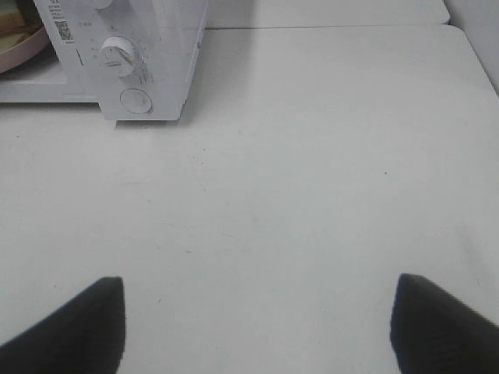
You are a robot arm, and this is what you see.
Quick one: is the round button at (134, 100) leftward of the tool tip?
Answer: yes
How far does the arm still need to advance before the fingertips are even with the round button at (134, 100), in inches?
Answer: 16.3
